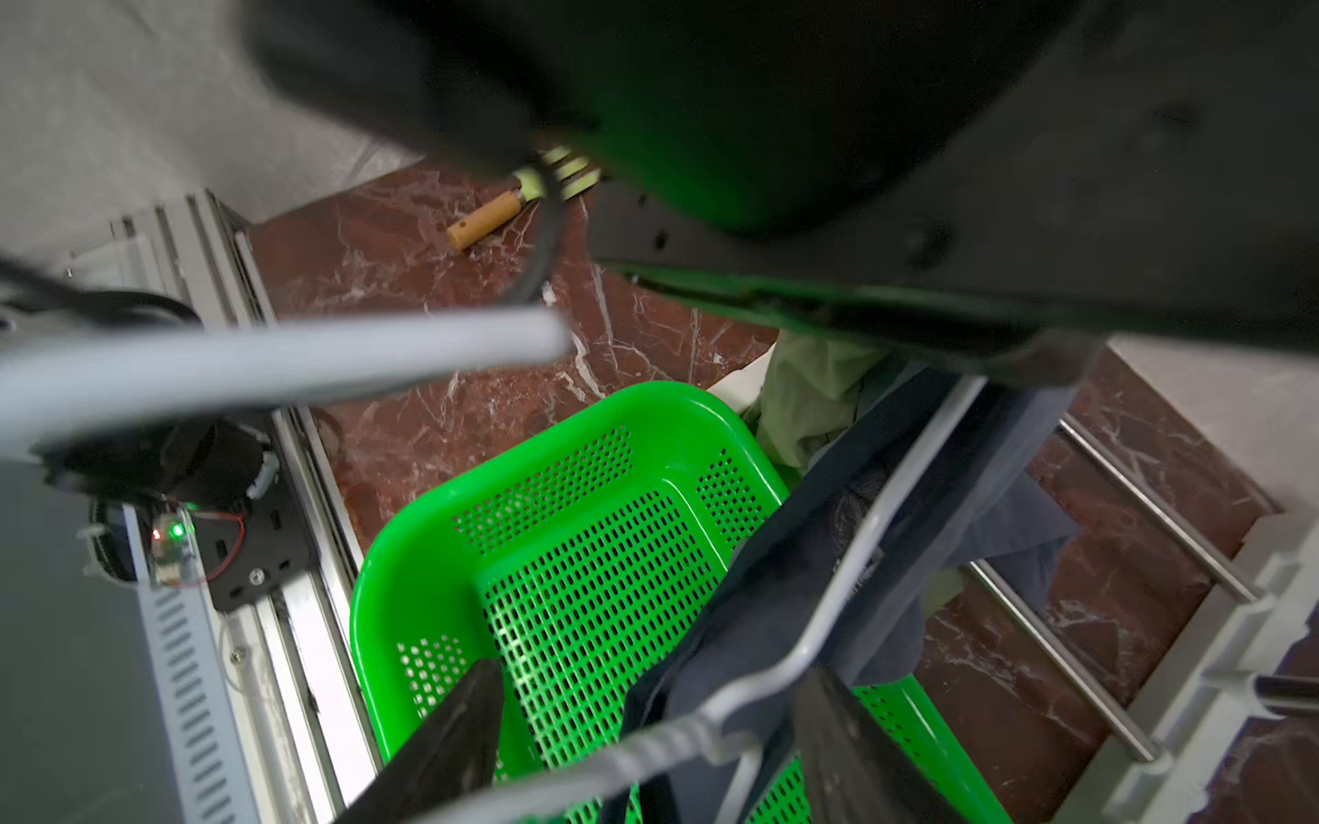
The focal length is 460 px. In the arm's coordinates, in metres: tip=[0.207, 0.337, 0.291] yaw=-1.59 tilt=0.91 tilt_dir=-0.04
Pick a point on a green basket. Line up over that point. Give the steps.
Green basket: at (556, 564)
Spot straight below the gripper: (633, 662)
Gap right in the picture ≈ -0.062 m
Gap up in the picture ≈ 0.063 m
Picture right, in the arm's axes = (cos(yaw), sin(yaw)) = (cos(-1.59), sin(-1.59)) = (-0.019, -1.000)
Picture up, in the arm's axes = (-sin(yaw), cos(yaw)) = (1.000, -0.019)
Move = gap right × picture right + gap up × picture up = -0.062 × (-0.019, -1.000) + 0.063 × (1.000, -0.019) = (0.064, 0.061) m
New position = tip + move = (0.207, 0.337) + (0.064, 0.061) = (0.271, 0.398) m
Distance to move = √(0.064² + 0.061²) = 0.088 m
Lined up before moving (within 0.02 m)? 0.088 ≥ 0.02, so no
